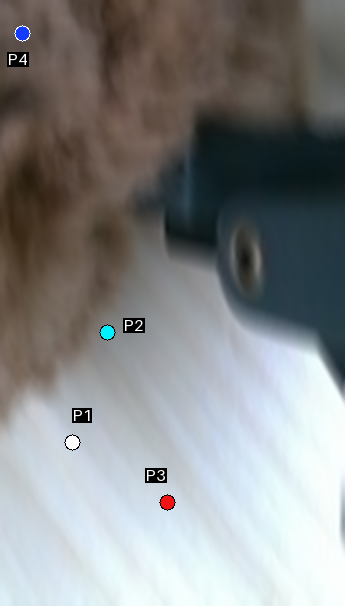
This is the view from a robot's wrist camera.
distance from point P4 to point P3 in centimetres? Roughly 11.0 cm
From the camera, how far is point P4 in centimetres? Roughly 7.3 cm
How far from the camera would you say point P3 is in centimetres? Roughly 16.2 cm
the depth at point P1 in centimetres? Roughly 17.4 cm
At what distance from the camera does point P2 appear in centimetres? Roughly 16.1 cm
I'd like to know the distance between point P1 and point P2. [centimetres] Roughly 2.8 cm
